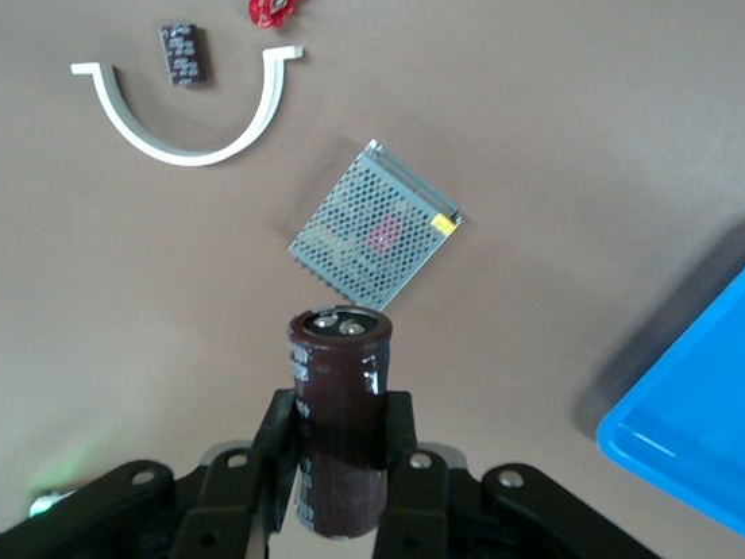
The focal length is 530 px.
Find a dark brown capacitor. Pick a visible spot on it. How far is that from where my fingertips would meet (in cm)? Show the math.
Where the fingertips would meet: at (341, 438), depth: about 16.4 cm
Dark brown capacitor: at (340, 377), depth: about 13.8 cm
Ahead = object depth - fingertip depth = 13.8 - 16.4 = -2.6 cm
Right of the fingertips: about 0.2 cm
Down from the fingertips: about -2.6 cm
Straight-line distance = sqrt(ahead^2 + right^2 + down^2) = sqrt((-2.6)^2 + 0.2^2 + (-2.6)^2) = 3.7 cm
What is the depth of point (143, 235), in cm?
51.1
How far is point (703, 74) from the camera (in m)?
0.401
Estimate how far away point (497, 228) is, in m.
0.462
